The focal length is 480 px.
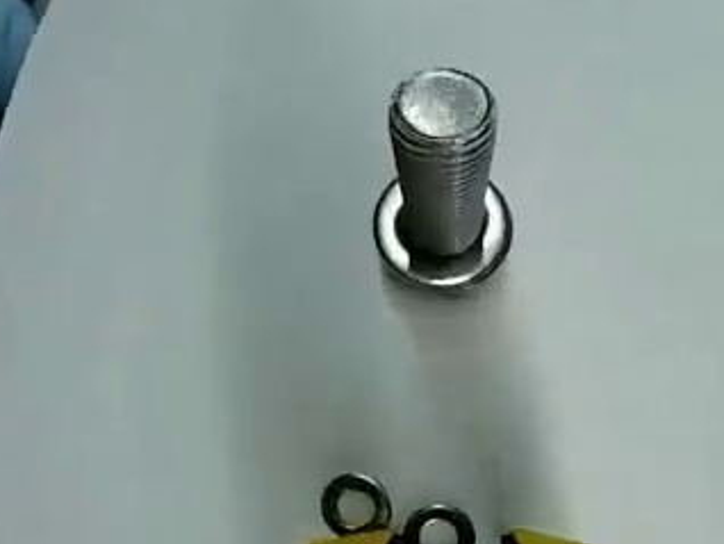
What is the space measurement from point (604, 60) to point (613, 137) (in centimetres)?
3.9

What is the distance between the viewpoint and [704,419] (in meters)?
0.11

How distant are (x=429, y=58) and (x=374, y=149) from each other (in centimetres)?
4.5

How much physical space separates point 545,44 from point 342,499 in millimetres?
173

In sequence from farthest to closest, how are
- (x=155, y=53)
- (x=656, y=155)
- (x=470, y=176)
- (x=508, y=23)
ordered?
(x=155, y=53) > (x=508, y=23) > (x=656, y=155) > (x=470, y=176)

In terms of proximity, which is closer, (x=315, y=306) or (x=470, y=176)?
(x=470, y=176)

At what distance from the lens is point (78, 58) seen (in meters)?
0.21

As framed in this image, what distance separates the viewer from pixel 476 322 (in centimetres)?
13.1

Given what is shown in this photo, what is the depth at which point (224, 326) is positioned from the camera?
0.14m

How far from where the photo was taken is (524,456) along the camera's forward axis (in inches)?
4.61

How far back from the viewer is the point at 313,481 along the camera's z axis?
125 mm

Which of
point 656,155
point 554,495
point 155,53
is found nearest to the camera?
point 554,495

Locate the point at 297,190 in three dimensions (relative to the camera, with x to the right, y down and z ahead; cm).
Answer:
(-2.1, -2.7, 15.5)

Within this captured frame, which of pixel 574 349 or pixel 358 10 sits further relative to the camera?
pixel 358 10

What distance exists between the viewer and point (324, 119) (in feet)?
0.54

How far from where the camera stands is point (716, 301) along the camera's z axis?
0.394ft

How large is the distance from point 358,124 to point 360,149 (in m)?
0.01

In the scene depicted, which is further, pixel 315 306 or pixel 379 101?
pixel 379 101

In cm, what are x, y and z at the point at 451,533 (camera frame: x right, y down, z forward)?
(2.2, 7.0, 11.4)

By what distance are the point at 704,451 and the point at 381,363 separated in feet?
0.33

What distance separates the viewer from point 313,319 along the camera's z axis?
140mm

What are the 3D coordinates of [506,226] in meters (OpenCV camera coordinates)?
(0.038, -0.013, 0.123)

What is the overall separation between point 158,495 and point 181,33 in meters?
0.20
